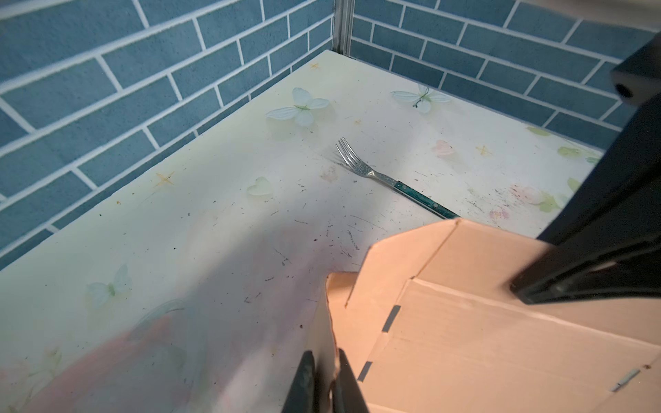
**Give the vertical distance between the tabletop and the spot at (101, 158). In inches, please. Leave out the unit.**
1.5

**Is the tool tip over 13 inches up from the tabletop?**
nope

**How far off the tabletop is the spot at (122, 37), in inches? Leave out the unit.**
5.3

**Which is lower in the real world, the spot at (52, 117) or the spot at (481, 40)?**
spot at (481, 40)

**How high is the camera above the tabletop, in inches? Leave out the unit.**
10.0

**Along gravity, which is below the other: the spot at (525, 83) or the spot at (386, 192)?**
spot at (386, 192)

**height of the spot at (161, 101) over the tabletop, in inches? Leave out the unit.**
2.5

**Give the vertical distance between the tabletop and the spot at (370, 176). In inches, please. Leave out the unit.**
0.0

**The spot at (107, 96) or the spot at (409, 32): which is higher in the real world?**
spot at (107, 96)

